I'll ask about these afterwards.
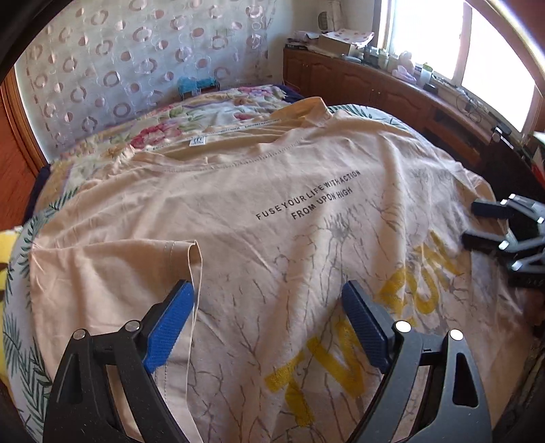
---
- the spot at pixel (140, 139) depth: 74.7 centimetres.
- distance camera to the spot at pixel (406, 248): 13.1 centimetres.
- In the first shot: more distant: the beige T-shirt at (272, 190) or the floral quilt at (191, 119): The floral quilt.
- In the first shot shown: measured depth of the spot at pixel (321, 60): 121.6 centimetres.
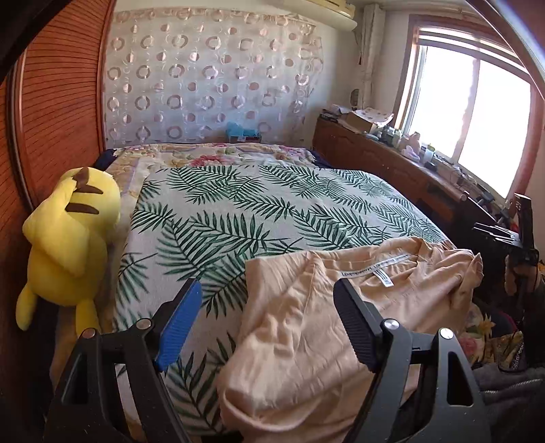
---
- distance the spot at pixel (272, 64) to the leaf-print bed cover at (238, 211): 203.4 centimetres.
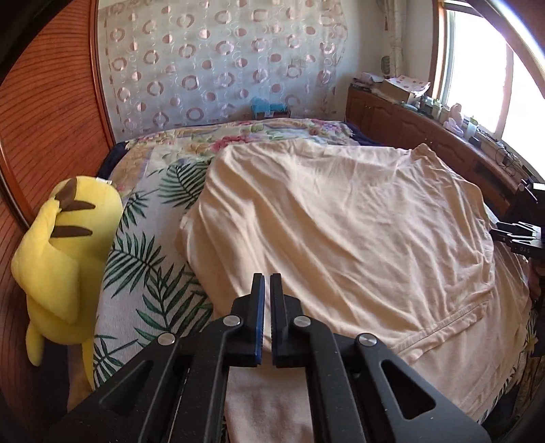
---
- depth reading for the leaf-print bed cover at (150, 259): 18.0 centimetres.
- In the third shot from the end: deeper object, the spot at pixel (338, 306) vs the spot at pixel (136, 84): The spot at pixel (136, 84).
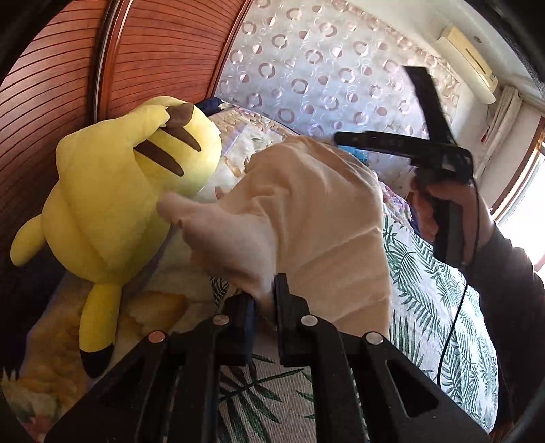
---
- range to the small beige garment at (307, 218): 15.0 centimetres.
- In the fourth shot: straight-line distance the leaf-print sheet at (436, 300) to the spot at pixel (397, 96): 193.5 centimetres.
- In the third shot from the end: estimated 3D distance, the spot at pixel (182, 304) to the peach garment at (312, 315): 13.6 centimetres.
